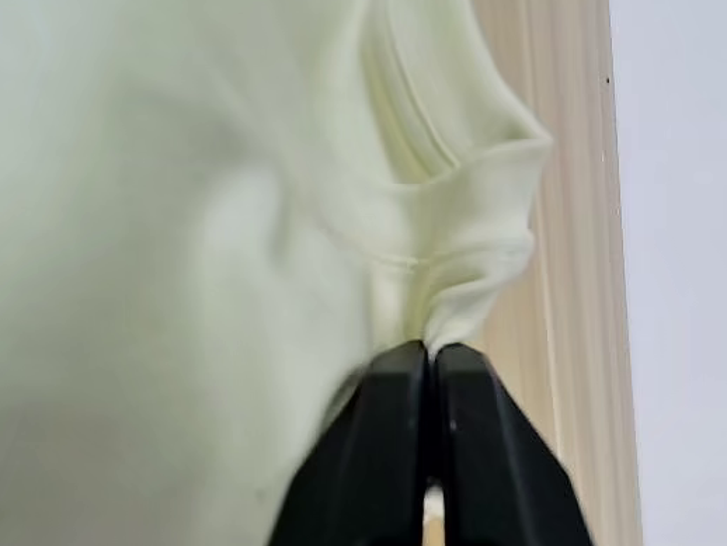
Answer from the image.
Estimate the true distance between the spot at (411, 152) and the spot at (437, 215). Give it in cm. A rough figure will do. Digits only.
2
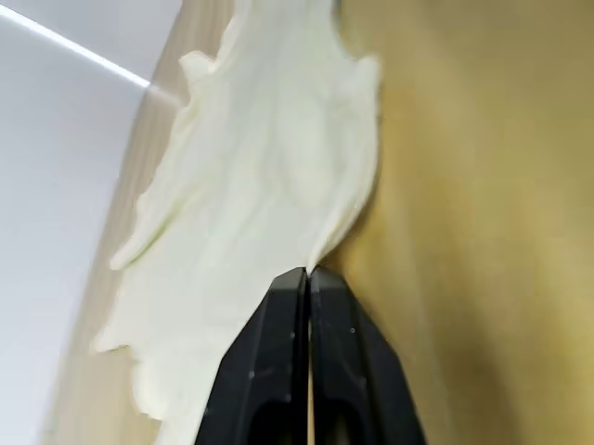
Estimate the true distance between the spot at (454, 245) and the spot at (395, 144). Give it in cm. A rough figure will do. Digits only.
5
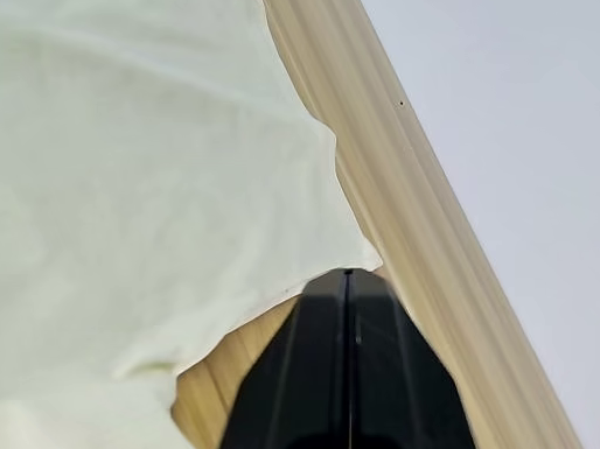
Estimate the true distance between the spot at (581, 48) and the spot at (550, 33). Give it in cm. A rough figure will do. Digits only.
4
